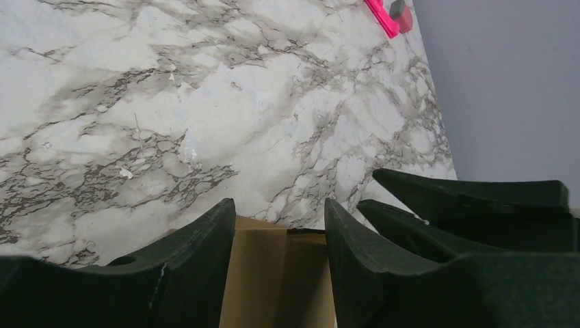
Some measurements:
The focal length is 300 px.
Could you estimate how far pixel [421, 142] is from the camera in m? Digits only. Answer: 0.559
Which has the larger distance to the camera, pixel [386, 195] or pixel [184, 197]? Answer: pixel [386, 195]
Check which of pixel [167, 14] and pixel [233, 301] is farther from the camera. Answer: pixel [167, 14]
Checking: how far is pixel [157, 267] from my camera right now in m? Digits only. Answer: 0.065
How far is pixel [485, 138] from where the picture was taken in m? Digits only. Answer: 0.634
